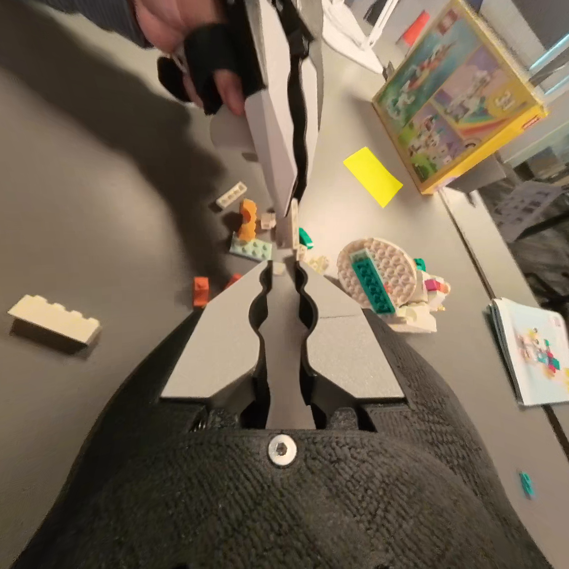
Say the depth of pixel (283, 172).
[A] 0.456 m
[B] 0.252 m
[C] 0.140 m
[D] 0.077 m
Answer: C
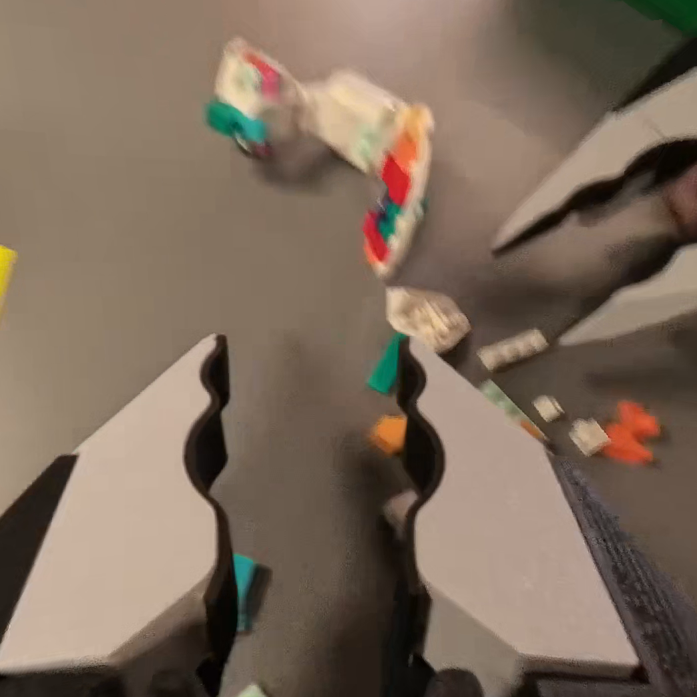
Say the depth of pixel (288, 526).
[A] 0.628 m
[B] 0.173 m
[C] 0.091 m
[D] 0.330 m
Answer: B
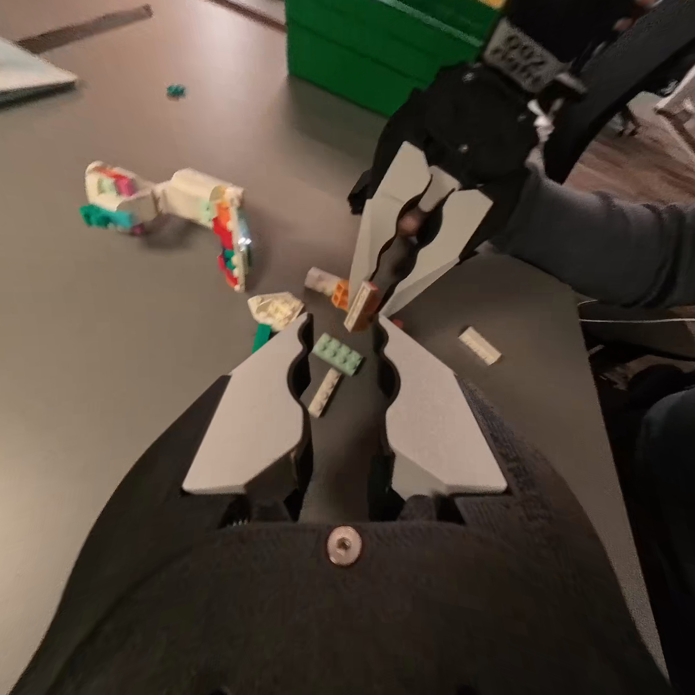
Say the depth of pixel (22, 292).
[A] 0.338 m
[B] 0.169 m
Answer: B
